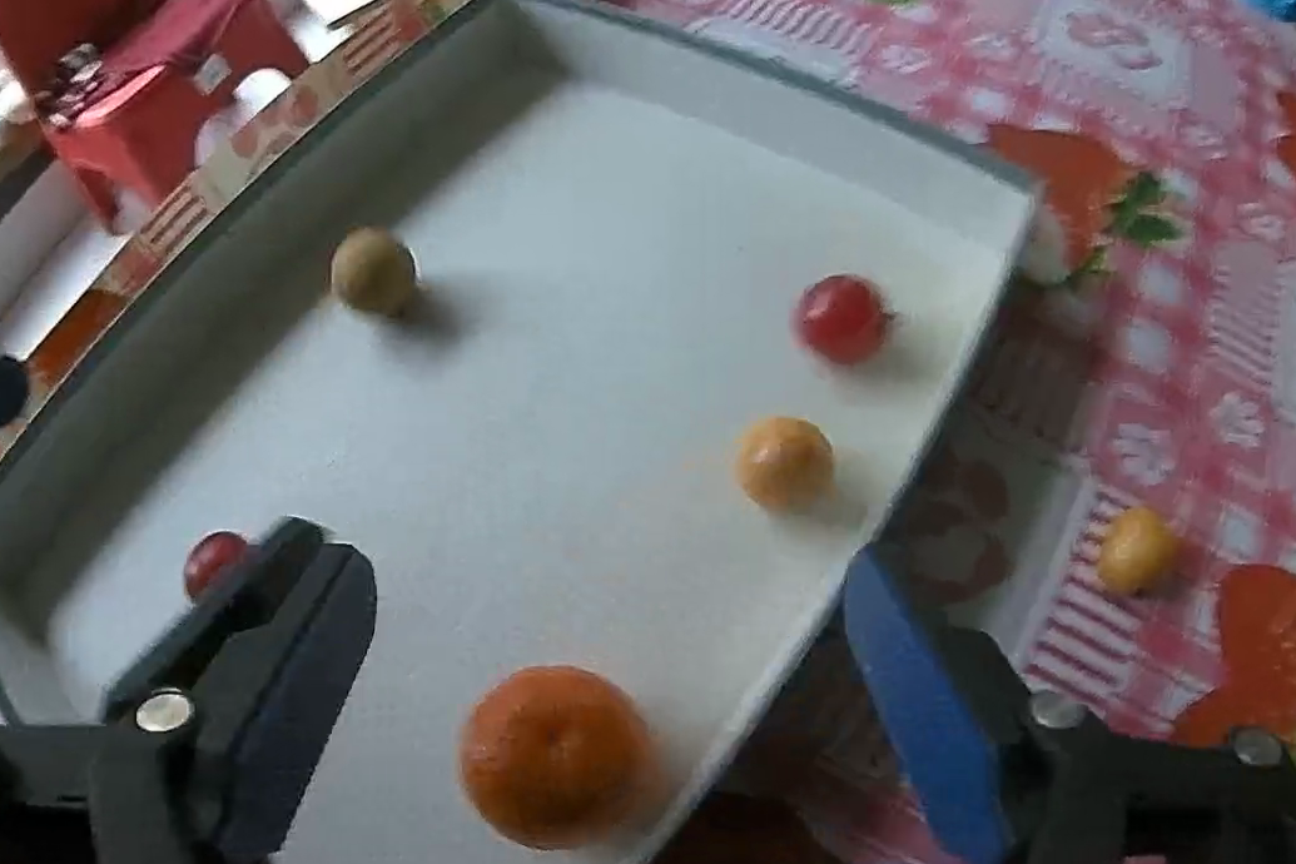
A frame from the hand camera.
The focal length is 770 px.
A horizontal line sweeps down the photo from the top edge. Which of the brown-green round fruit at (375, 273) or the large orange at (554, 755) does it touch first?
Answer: the brown-green round fruit
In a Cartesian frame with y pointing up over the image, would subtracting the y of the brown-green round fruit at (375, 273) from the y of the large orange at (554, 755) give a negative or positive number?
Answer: negative
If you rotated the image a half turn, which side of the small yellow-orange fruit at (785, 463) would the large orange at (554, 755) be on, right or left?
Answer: right
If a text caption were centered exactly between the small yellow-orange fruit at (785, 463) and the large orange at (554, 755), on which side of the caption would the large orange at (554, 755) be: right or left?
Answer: left
